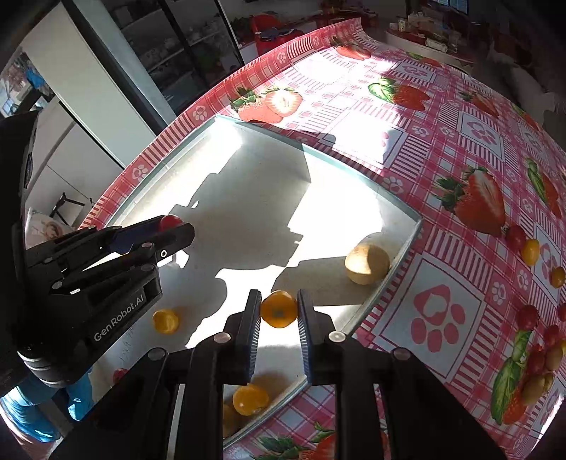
1. how wide would u say the orange fruit at pixel (278, 309) is
Tell me briefly.
Something like 1.9 cm.
2. Order the tan round fruit at pixel (367, 264) and the red strawberry-pattern cloth at pixel (442, 142) by distance to the camera: which is closest? Answer in a sentence.
Pretty sure it's the tan round fruit.
